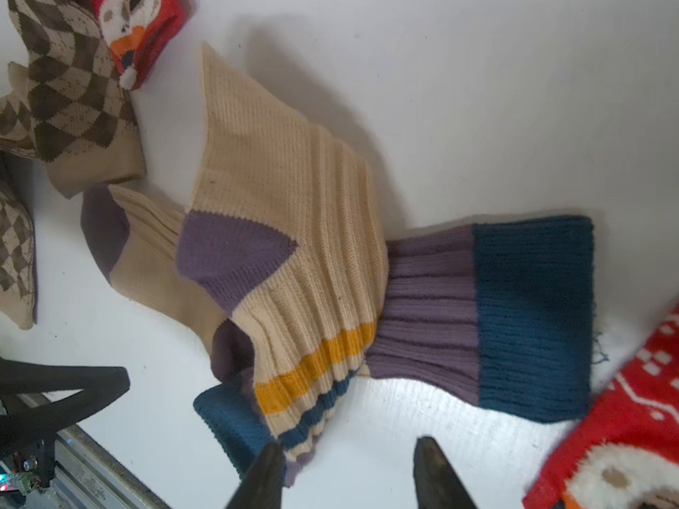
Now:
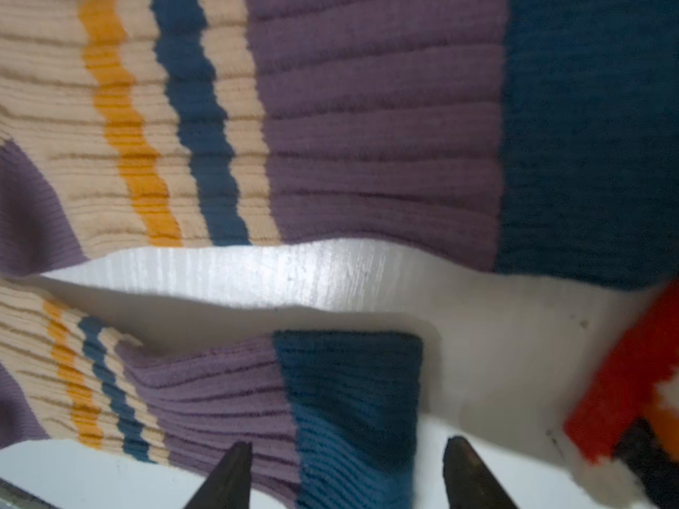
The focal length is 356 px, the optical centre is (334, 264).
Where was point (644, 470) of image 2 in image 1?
out of view
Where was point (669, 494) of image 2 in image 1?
out of view
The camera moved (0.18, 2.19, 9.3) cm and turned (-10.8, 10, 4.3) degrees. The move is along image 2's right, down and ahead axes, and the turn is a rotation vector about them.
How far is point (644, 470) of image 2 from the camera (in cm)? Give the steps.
Match in image 1: out of view, so can't triangulate
Depth by eye ≈ 8.0 cm
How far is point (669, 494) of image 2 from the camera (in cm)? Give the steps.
Match in image 1: out of view, so can't triangulate
Depth by eye ≈ 7.9 cm
